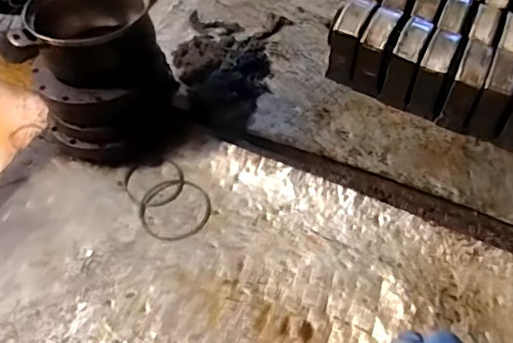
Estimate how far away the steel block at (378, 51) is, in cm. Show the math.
Edge pixels: (389, 8), (360, 92)
Physical size: about 21.5 cm
Size in the image = sqrt((389 - 360)^2 + (92 - 8)^2) = 89 px
Focal length: about 560 px
Depth = focal length * physical size / size in the image = 560 * 21.5 / 89 = 135.3 cm
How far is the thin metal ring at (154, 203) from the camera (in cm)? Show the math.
Edge pixels: (141, 224), (209, 196)
Physical size: about 14.5 cm
Size in the image = sqrt((209 - 141)^2 + (224 - 196)^2) = 74 px
Depth = focal length * physical size / size in the image = 560 * 14.5 / 74 = 109.7 cm
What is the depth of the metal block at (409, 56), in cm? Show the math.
Edge pixels: (421, 18), (389, 105)
Physical size: about 22.1 cm
Size in the image = sqrt((421 - 389)^2 + (105 - 18)^2) = 93 px
Depth = focal length * physical size / size in the image = 560 * 22.1 / 93 = 133.1 cm
